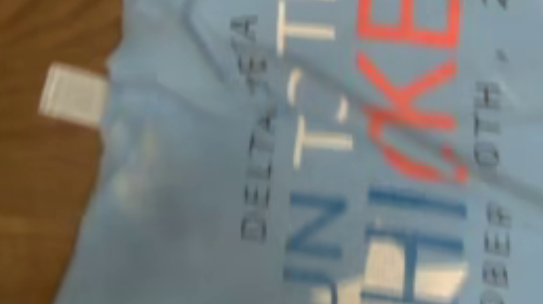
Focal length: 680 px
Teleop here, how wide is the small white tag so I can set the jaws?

approximately 0.034 m

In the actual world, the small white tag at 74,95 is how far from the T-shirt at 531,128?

approximately 0.255 m

